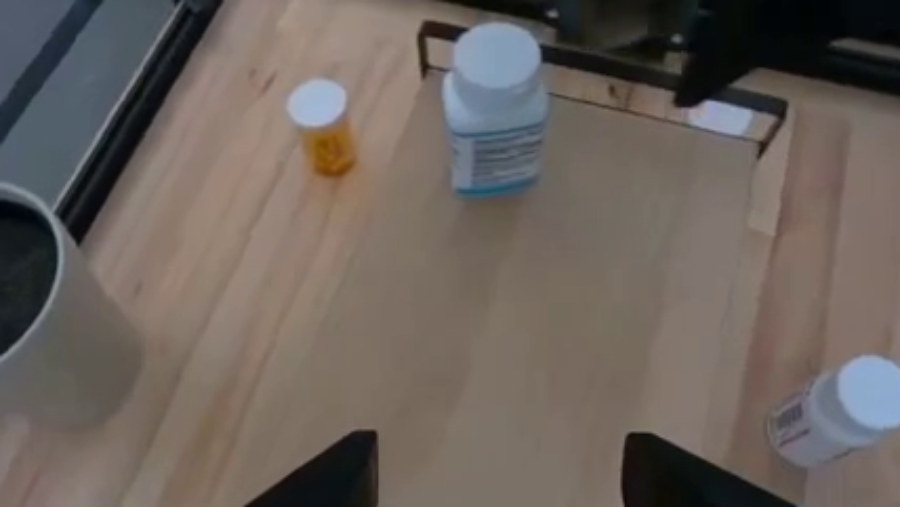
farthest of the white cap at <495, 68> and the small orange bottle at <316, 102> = small orange bottle
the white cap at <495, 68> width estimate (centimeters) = 4
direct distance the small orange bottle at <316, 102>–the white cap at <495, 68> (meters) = 0.24
